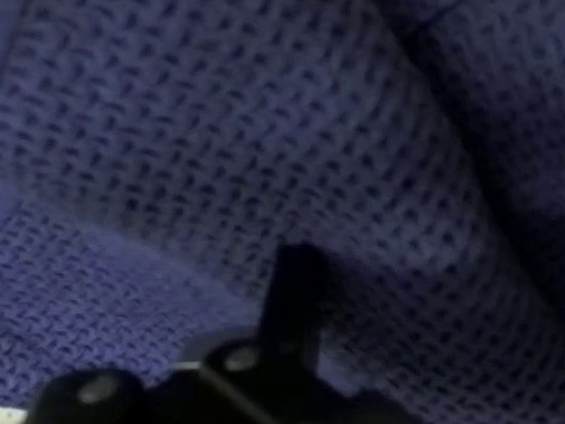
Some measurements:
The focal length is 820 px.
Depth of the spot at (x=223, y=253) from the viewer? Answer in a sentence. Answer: In this image, the depth of the spot at (x=223, y=253) is roughly 15.5 cm.
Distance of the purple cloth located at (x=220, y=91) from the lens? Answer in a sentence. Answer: From the lens, the purple cloth located at (x=220, y=91) is about 13.3 cm away.
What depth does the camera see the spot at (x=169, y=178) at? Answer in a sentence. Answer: The photo places the spot at (x=169, y=178) at a depth of 14.4 cm.
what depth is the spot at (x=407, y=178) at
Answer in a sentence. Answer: From the viewpoint of this photo, the spot at (x=407, y=178) is 13.6 cm away.
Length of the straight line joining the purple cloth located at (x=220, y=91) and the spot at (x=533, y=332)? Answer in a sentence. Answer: The distance from the purple cloth located at (x=220, y=91) to the spot at (x=533, y=332) is 7.3 cm.
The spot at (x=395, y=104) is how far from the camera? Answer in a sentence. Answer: The z-distance from the camera to the spot at (x=395, y=104) is 13.2 cm.
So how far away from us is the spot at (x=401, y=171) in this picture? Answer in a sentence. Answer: The depth of the spot at (x=401, y=171) is 13.5 cm.
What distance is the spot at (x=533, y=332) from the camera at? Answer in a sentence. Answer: The estimated depth of the spot at (x=533, y=332) from the camera is 15.1 cm.
